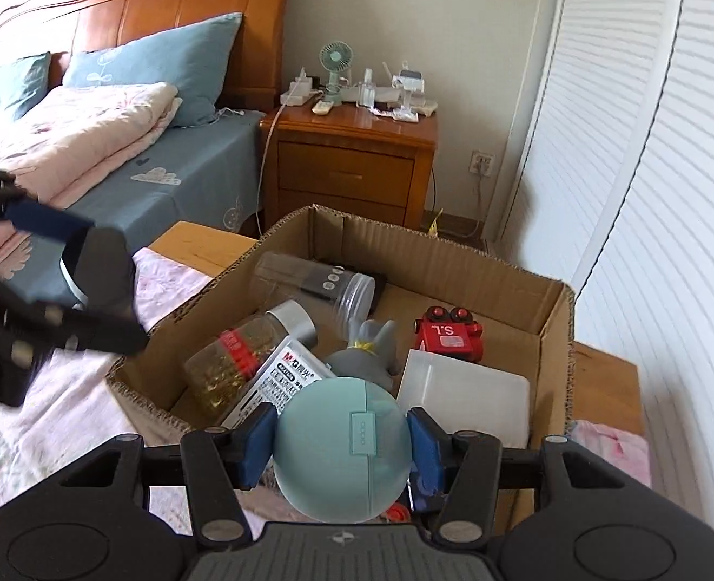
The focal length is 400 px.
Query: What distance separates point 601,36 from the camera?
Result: Roughly 655mm from the viewpoint.
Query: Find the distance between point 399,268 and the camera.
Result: 374mm, roughly.
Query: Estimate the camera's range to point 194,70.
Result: Its depth is about 957mm.
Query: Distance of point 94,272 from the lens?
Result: Roughly 160mm.
